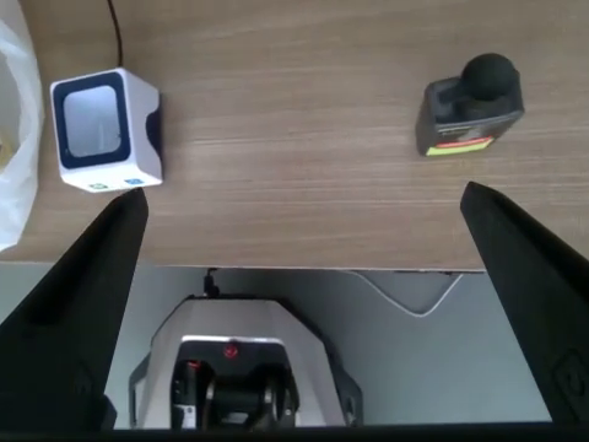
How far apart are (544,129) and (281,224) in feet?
0.728

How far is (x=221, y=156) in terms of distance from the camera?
0.374 meters

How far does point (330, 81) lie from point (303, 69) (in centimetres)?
2.9

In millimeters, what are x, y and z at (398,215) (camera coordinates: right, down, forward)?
(85, -5, 336)

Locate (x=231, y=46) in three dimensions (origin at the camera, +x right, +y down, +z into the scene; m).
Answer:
(-0.062, -0.171, 0.386)

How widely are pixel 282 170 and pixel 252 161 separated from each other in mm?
31

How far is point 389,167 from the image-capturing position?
0.342 meters

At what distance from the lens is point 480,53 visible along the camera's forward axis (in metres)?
0.339

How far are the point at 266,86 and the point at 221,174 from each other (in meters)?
0.093

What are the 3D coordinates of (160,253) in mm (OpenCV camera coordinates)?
(-128, 31, 375)

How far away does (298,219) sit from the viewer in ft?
1.155

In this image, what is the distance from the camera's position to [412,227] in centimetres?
33.3

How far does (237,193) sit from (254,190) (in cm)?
1.7

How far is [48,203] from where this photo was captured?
15.93 inches

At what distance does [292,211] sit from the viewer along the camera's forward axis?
35.4 centimetres

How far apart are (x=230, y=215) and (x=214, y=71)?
0.473ft

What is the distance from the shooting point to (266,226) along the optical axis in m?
0.357

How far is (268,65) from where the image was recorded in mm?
376
